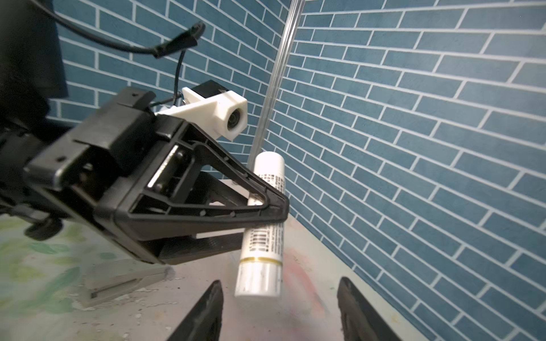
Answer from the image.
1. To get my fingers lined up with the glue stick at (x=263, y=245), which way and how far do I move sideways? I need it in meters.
left: 0.006m
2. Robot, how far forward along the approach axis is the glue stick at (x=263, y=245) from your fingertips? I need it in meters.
~0.017m
